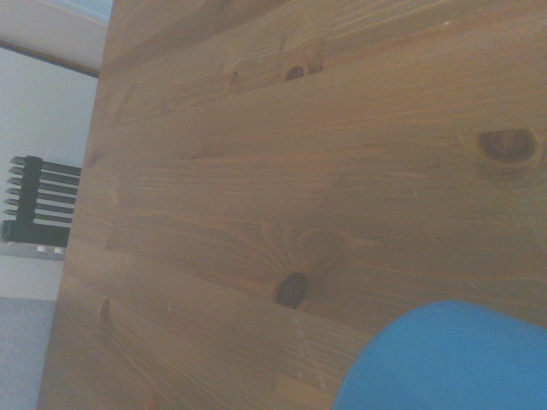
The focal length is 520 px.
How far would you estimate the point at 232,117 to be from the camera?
384 mm

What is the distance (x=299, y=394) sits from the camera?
271mm

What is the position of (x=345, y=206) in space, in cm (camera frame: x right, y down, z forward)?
(3.9, -0.3, 26.9)

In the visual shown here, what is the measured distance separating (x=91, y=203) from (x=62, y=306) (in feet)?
0.443

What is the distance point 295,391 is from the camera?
0.275 m

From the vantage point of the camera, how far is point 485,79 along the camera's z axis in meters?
0.215

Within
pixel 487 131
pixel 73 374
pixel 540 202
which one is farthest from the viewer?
pixel 73 374

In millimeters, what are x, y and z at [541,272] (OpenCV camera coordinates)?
(95, 22, 183)

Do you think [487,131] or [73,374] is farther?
[73,374]

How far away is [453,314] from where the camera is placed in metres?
0.149

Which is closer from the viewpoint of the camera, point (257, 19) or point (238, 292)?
point (238, 292)

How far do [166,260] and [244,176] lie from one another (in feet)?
0.397

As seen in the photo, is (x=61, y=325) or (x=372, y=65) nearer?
(x=372, y=65)

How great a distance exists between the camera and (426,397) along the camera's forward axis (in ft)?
0.403

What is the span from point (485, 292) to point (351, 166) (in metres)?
0.099

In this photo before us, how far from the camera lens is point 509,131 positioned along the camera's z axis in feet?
0.664

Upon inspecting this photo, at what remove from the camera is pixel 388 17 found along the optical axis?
26.8cm

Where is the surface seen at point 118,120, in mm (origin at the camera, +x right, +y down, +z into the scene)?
(-176, -106, 599)

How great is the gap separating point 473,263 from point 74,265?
543 millimetres

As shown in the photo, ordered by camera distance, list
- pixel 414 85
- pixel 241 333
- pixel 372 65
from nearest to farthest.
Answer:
pixel 414 85 < pixel 372 65 < pixel 241 333

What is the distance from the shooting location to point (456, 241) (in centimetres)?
21.2

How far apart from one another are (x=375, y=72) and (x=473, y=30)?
5.6 cm
